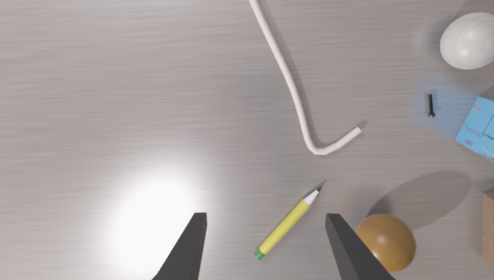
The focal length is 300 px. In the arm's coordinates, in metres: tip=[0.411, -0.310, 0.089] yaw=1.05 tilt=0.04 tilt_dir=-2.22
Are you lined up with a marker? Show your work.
Marker: at (285, 225)
Where the gripper would land: (263, 126)
Error right in the picture ≈ 0.027 m
Error up in the picture ≈ -0.108 m
Picture right, in the arm's axes = (cos(yaw), sin(yaw)) = (cos(1.05), sin(1.05)) = (0.498, 0.867)
Picture up, in the arm's axes = (-sin(yaw), cos(yaw)) = (-0.867, 0.498)
Move = error right · picture right + error up · picture up = 0.027 · (0.498, 0.867) + (-0.108) · (-0.867, 0.498) = (0.107, -0.030) m
Goal = tip + move = (0.411, -0.310) + (0.107, -0.030) = (0.518, -0.340) m
Length of the move = √(0.107² + (-0.030)²) = 0.111 m
Lined up (within 0.02 m)? 0.111 ≥ 0.02, so no
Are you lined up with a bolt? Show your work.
Bolt: at (431, 108)
Where the gripper would land: (263, 126)
Error right in the picture ≈ 0.154 m
Error up in the picture ≈ 0.023 m
Picture right, in the arm's axes = (cos(yaw), sin(yaw)) = (cos(1.05), sin(1.05)) = (0.498, 0.867)
Picture up, in the arm's axes = (-sin(yaw), cos(yaw)) = (-0.867, 0.498)
Move = error right · picture right + error up · picture up = 0.154 · (0.498, 0.867) + 0.023 · (-0.867, 0.498) = (0.057, 0.145) m
Goal = tip + move = (0.411, -0.310) + (0.057, 0.145) = (0.468, -0.165) m
Length of the move = √(0.057² + 0.145²) = 0.156 m
Lined up (within 0.02 m)? 0.156 ≥ 0.02, so no
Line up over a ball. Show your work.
Ball: at (388, 241)
Where the gripper would land: (263, 126)
Error right in the picture ≈ 0.119 m
Error up in the picture ≈ -0.093 m
Picture right, in the arm's axes = (cos(yaw), sin(yaw)) = (cos(1.05), sin(1.05)) = (0.498, 0.867)
Picture up, in the arm's axes = (-sin(yaw), cos(yaw)) = (-0.867, 0.498)
Move = error right · picture right + error up · picture up = 0.119 · (0.498, 0.867) + (-0.093) · (-0.867, 0.498) = (0.140, 0.057) m
Goal = tip + move = (0.411, -0.310) + (0.140, 0.057) = (0.551, -0.253) m
Length of the move = √(0.140² + 0.057²) = 0.151 m
Lined up already (within 0.02 m)? 0.151 ≥ 0.02, so no
